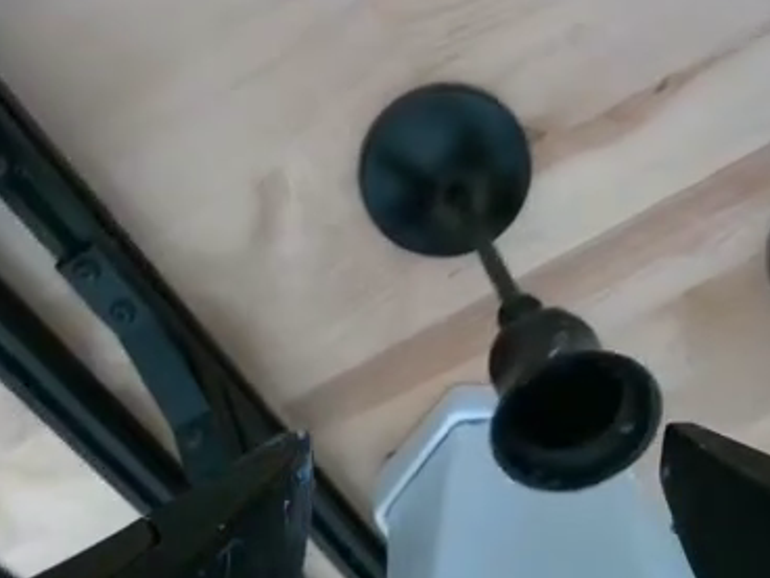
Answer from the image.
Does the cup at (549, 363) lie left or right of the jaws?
Right
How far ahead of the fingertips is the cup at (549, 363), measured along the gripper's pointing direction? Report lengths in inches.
1.1 inches
